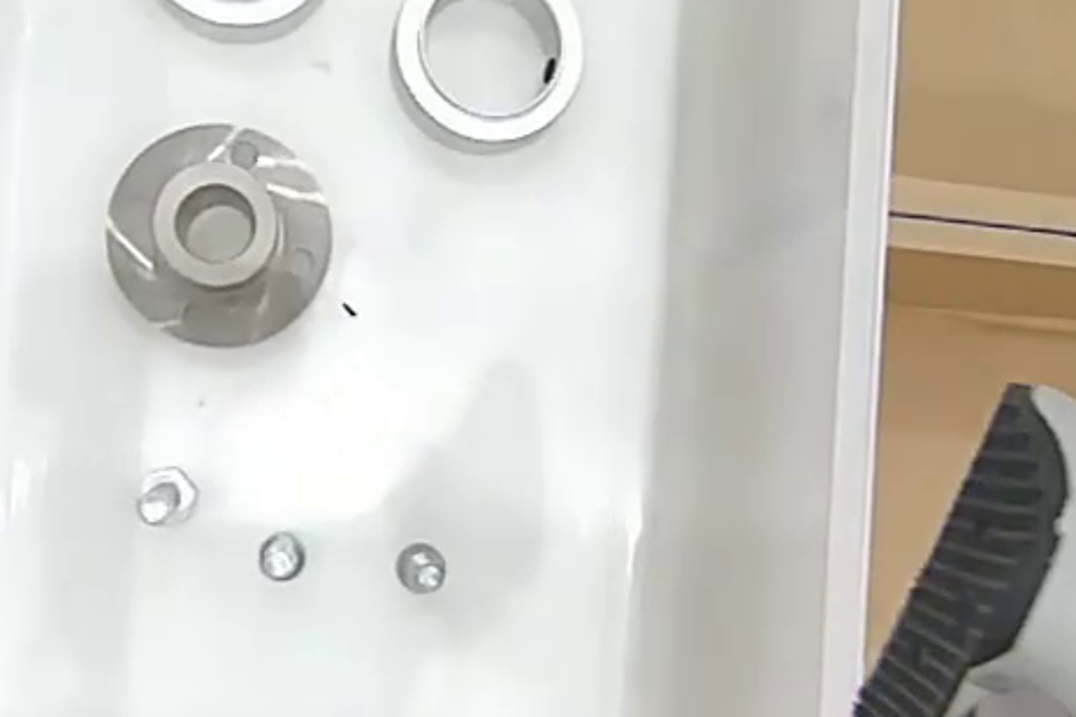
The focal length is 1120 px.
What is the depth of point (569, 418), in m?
0.303
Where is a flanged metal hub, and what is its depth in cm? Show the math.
Pixel: (223, 230)
Edges: (107, 236), (332, 236)
Size in pixels = 332 - 107 = 225 px
Real size: about 5.5 cm
Distance = focal length * real size / size in pixels = 1120 * 5.5 / 225 = 27.4 cm
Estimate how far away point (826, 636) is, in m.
0.224
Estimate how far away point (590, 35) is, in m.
0.301
